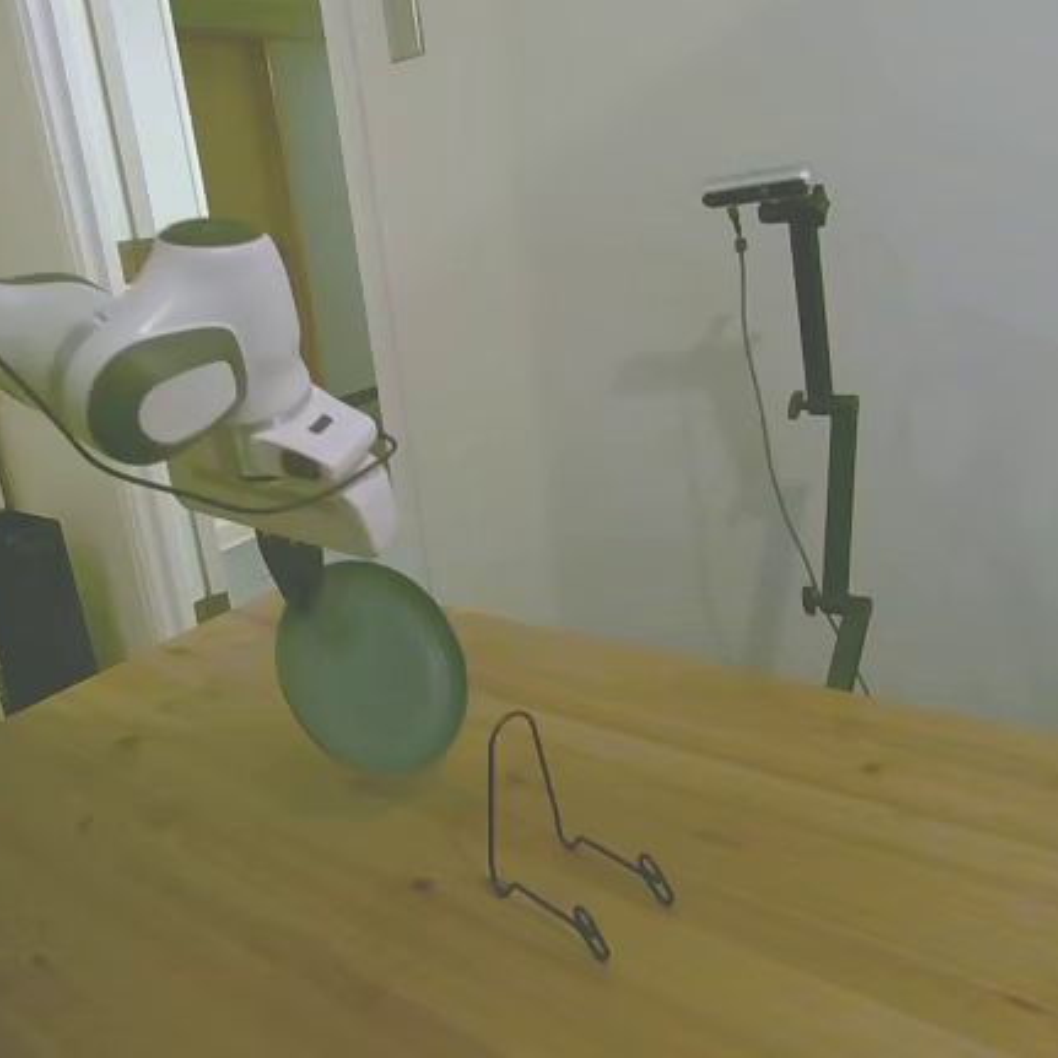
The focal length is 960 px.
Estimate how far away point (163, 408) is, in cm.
60.2
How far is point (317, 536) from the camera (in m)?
0.753
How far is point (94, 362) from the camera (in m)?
0.589
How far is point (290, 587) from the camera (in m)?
0.824
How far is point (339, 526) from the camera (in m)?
0.734
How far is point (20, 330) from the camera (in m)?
0.640
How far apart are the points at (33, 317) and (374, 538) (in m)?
0.281
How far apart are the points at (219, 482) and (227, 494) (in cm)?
1.2
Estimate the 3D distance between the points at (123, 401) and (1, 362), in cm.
12.2
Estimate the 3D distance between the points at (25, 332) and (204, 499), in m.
0.210
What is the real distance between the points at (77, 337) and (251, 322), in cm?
11.0
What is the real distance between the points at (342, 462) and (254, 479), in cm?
8.3
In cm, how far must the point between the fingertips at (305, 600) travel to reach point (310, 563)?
5.5
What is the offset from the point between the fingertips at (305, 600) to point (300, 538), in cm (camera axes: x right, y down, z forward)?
0.6, -5.9, -6.8
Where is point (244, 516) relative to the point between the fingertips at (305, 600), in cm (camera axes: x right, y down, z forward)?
-4.1, -7.6, -6.3
